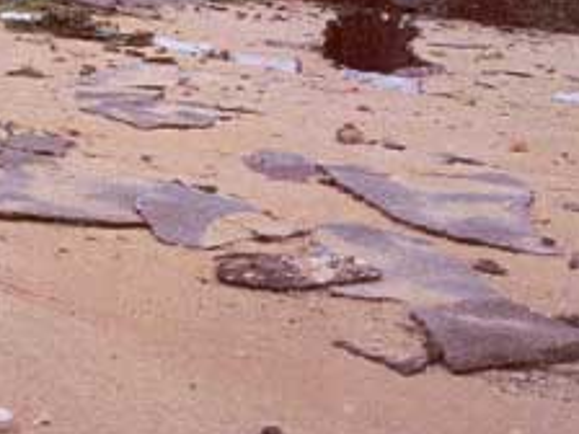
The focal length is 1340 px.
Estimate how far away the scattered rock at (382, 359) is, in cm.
469.7
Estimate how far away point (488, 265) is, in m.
5.926
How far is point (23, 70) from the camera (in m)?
11.852
